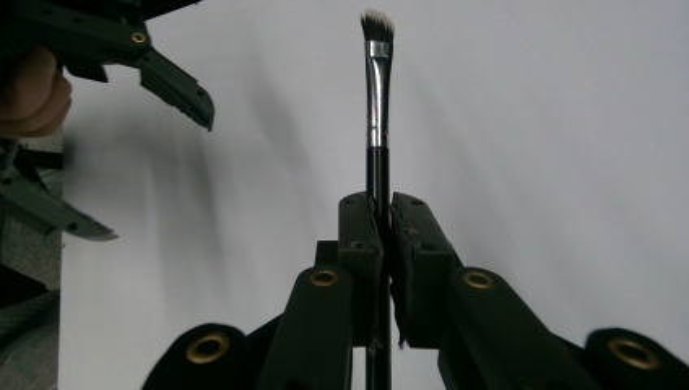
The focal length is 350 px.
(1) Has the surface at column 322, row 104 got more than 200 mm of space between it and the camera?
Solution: Yes
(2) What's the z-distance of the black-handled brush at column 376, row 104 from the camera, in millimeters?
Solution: Somewhere near 96 mm.
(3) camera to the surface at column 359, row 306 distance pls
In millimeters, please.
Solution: I'd say 74 mm.
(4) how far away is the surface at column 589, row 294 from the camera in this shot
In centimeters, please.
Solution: Looks like 17.8 cm.
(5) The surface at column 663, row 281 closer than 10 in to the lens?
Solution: Yes
